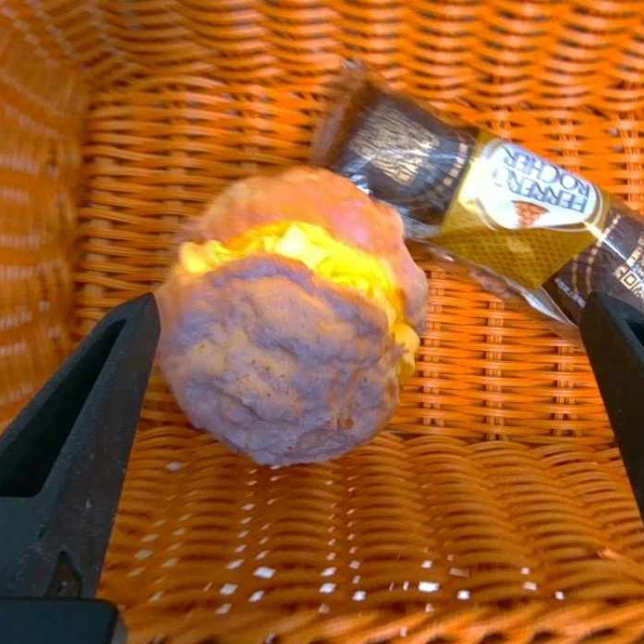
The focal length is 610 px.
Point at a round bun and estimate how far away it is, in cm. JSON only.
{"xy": [288, 326], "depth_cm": 14.9}
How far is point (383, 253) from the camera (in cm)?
16.6
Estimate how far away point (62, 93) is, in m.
0.199
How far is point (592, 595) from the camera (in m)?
0.141
